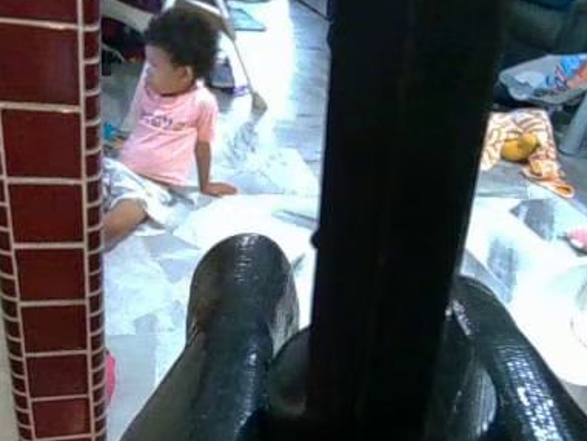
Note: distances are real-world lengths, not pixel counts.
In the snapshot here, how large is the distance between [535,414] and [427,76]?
35 mm

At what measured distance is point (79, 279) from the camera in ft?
1.479

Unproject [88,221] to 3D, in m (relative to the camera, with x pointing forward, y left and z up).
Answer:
(0.431, 0.139, -0.001)

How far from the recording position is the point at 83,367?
1.618 feet

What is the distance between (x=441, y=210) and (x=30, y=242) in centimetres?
41.5

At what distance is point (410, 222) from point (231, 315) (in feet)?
0.092

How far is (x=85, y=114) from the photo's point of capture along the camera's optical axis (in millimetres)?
397

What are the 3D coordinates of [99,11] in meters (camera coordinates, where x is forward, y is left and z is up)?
(0.379, 0.113, 0.121)

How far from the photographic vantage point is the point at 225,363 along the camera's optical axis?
0.066 meters

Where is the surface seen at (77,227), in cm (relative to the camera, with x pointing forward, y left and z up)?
(43.1, 14.7, -0.5)

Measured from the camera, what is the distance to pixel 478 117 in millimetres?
59

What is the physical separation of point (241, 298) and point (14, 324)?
0.428 m

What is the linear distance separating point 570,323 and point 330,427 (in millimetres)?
1439

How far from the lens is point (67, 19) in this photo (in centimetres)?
36.7

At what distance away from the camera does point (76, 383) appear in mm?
498

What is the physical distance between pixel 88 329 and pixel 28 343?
0.146ft

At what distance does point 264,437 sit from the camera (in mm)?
61

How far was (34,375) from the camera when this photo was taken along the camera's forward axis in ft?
1.589
